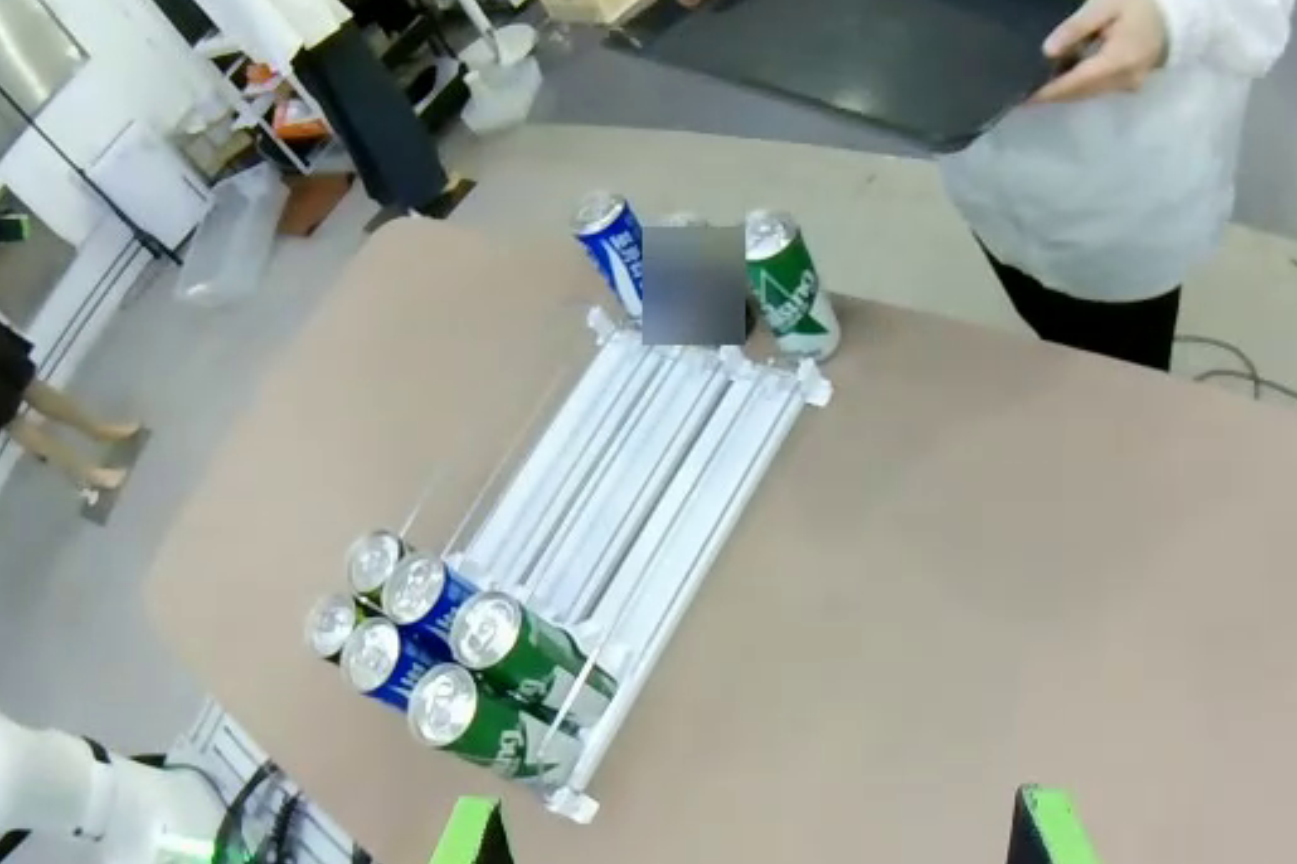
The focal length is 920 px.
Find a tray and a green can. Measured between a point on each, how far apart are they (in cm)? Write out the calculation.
Tray: pixel (917, 41), depth ≈ 58.3 cm
Green can: pixel (799, 313), depth ≈ 68.1 cm
Gap across the image ≈ 20.0 cm
Depth gap = 68.1 - 58.3 = 9.8 cm
Straight-line distance = sqrt(gap across the image^2 + depth gap^2) = sqrt(20.0^2 + 9.8^2) = 22.3 cm
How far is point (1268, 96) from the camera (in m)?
1.876
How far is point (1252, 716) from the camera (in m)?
0.508
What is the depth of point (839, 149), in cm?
218.7
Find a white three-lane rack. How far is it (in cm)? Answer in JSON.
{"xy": [605, 532], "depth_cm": 71.2}
